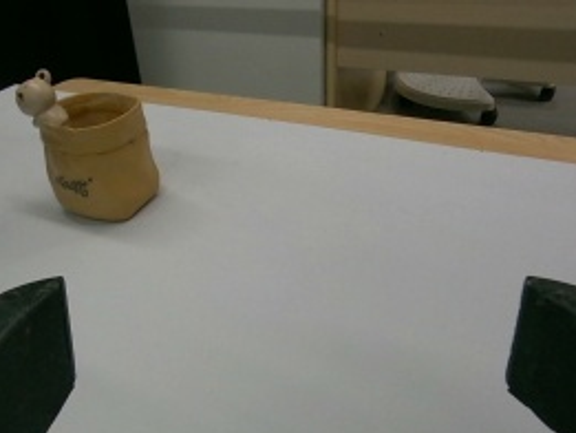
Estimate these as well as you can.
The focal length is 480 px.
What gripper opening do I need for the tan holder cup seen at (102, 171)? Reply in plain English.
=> It's about 3.1 in across.
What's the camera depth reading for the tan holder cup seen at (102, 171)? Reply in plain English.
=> Looks like 13.3 in.
